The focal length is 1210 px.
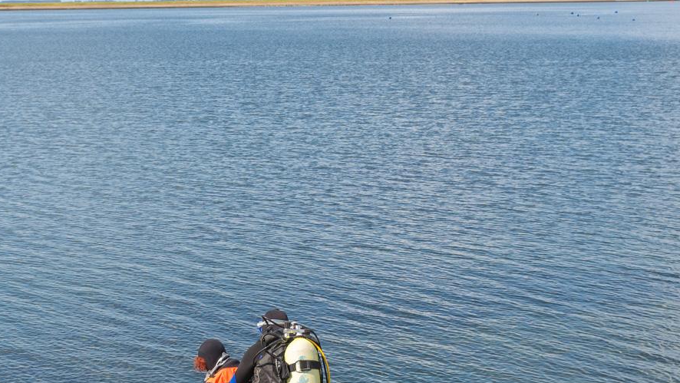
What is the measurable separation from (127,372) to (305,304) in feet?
14.0

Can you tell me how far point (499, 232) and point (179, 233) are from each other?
7068 millimetres

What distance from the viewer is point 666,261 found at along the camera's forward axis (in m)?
23.4

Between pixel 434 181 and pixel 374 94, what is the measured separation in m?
32.3

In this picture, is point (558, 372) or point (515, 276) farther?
point (515, 276)

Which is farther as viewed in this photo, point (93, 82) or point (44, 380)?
point (93, 82)

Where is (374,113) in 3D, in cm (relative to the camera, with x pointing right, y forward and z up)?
(153, 5490, 346)

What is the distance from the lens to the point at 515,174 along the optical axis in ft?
116

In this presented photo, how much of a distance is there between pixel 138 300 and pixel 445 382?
6.82 m

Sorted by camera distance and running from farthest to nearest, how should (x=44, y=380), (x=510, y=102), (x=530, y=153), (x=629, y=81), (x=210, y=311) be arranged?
(x=629, y=81) > (x=510, y=102) > (x=530, y=153) > (x=210, y=311) > (x=44, y=380)

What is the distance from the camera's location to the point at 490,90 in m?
68.5

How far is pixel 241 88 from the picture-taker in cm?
7115

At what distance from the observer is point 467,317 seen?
64.2ft

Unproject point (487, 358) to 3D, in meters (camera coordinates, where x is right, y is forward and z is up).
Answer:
(2.13, 17.35, -2.40)

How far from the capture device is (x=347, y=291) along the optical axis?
836 inches

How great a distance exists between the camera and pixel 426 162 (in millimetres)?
38248

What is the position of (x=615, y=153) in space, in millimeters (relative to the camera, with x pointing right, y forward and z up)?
(8974, 39724, 1203)

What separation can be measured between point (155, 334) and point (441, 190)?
14.7 m

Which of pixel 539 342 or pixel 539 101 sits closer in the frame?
pixel 539 342

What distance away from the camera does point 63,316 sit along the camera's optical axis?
1995cm

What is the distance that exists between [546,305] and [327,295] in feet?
12.3

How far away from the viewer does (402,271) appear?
2263 centimetres

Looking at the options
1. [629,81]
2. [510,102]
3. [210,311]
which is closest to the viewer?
[210,311]
